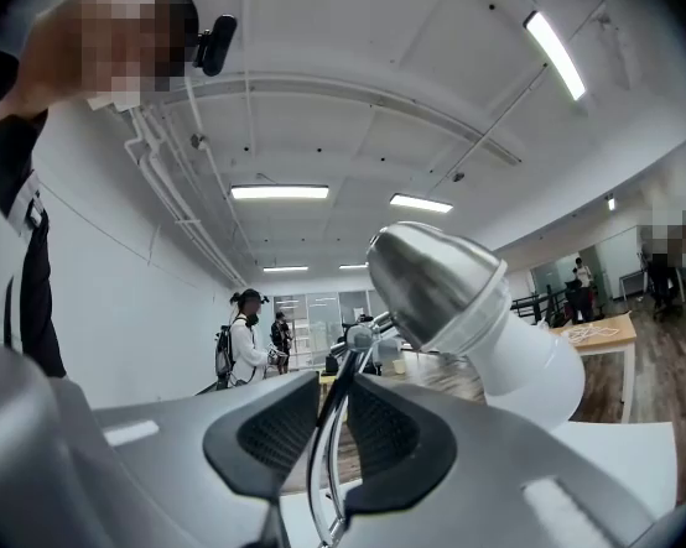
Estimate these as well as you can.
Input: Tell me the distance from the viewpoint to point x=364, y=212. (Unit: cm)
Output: Around 425.3 cm
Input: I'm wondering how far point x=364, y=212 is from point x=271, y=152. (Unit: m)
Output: Around 2.465 m
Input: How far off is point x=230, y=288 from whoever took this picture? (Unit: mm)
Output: Around 5501 mm
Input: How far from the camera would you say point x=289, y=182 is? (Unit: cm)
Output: Around 299.6 cm
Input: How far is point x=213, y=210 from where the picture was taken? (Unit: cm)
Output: Around 292.6 cm
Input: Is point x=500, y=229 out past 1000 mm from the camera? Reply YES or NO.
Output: YES
